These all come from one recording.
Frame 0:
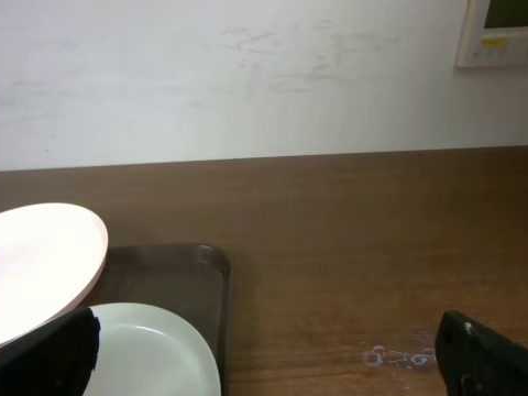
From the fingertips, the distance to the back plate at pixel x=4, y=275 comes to 0.392 m.
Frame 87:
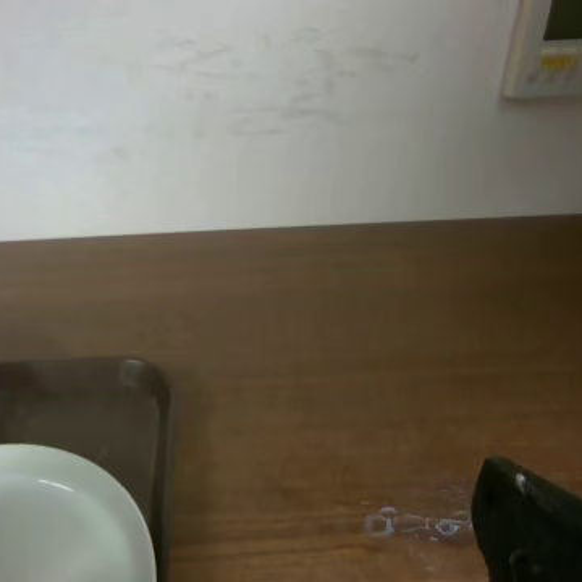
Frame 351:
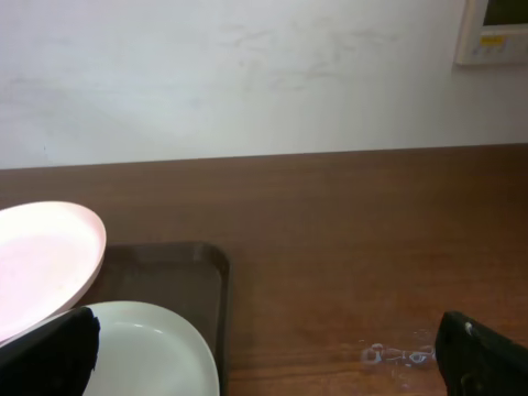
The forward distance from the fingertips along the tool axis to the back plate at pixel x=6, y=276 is 0.226 m.
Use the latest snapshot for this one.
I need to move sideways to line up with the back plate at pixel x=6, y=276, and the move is 0.271 m to the left.
